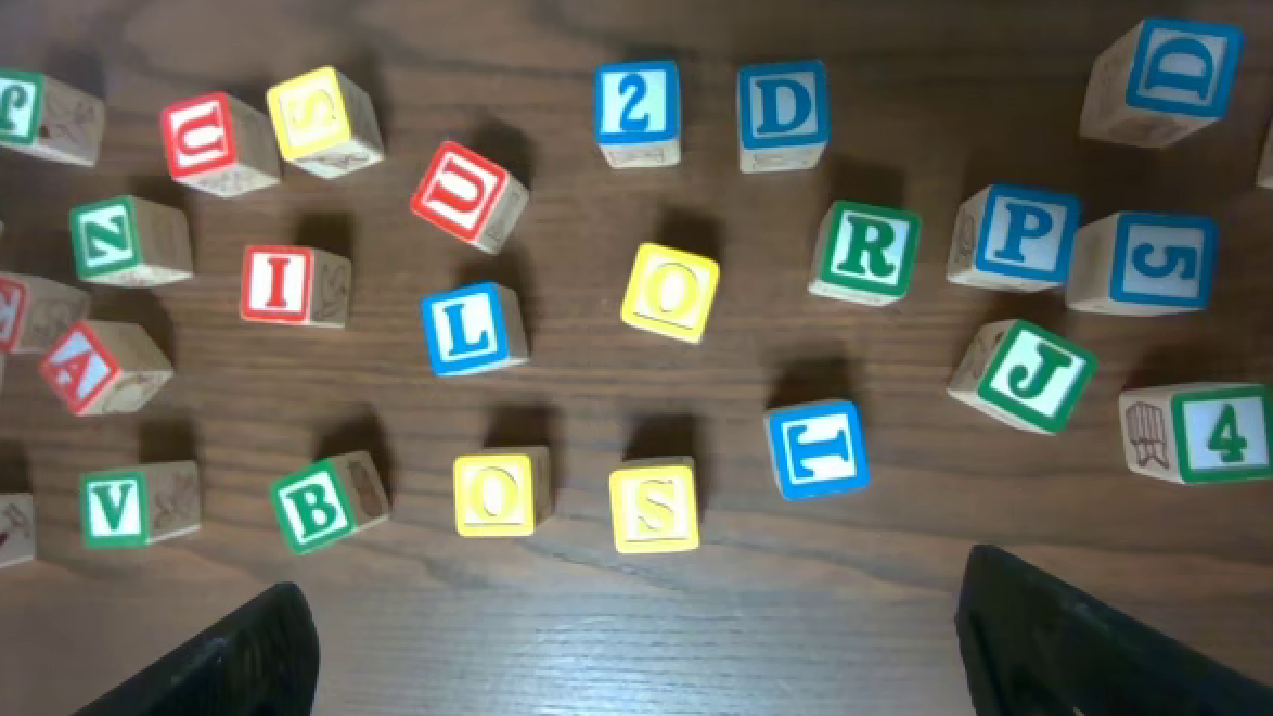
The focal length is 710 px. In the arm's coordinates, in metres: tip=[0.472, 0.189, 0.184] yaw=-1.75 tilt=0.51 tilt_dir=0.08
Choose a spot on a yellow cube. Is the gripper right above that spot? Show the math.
Yellow cube: at (673, 287)
Going straight down, the gripper lands at: (679, 497)
Error right in the image ~ -0.002 m
Error up in the image ~ 0.075 m
Image right, in the arm's axes = (cos(yaw), sin(yaw)) = (cos(-1.75), sin(-1.75)) = (-0.178, -0.984)
Image up, in the arm's axes = (-sin(yaw), cos(yaw)) = (0.984, -0.178)
Move = error right * image right + error up * image up = -0.002 * (-0.178, -0.984) + 0.075 * (0.984, -0.178) = (0.074, -0.011) m
New position = tip + move = (0.472, 0.189) + (0.074, -0.011) = (0.546, 0.178) m
Distance to move = sqrt(0.074**2 + (-0.011)**2) = 0.075 m
Lined up (within 0.02 m)? 0.075 >= 0.02, so no
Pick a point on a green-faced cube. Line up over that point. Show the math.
Green-faced cube: at (133, 252)
Going straight down, the gripper lands at: (679, 497)
Error right in the image ~ -0.220 m
Error up in the image ~ 0.094 m
Image right, in the arm's axes = (cos(yaw), sin(yaw)) = (cos(-1.75), sin(-1.75)) = (-0.178, -0.984)
Image up, in the arm's axes = (-sin(yaw), cos(yaw)) = (0.984, -0.178)
Move = error right * image right + error up * image up = -0.220 * (-0.178, -0.984) + 0.094 * (0.984, -0.178) = (0.132, 0.200) m
New position = tip + move = (0.472, 0.189) + (0.132, 0.200) = (0.604, 0.389) m
Distance to move = sqrt(0.132**2 + 0.200**2) = 0.240 m
Lined up before the move (within 0.02 m)? 0.240 >= 0.02, so no
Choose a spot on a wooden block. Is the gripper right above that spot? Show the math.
Wooden block: at (105, 367)
Going straight down, the gripper lands at: (679, 497)
Error right in the image ~ -0.233 m
Error up in the image ~ 0.048 m
Image right, in the arm's axes = (cos(yaw), sin(yaw)) = (cos(-1.75), sin(-1.75)) = (-0.178, -0.984)
Image up, in the arm's axes = (-sin(yaw), cos(yaw)) = (0.984, -0.178)
Move = error right * image right + error up * image up = -0.233 * (-0.178, -0.984) + 0.048 * (0.984, -0.178) = (0.089, 0.221) m
New position = tip + move = (0.472, 0.189) + (0.089, 0.221) = (0.561, 0.410) m
Distance to move = sqrt(0.089**2 + 0.221**2) = 0.238 m
Lined up (within 0.02 m)? 0.238 >= 0.02, so no
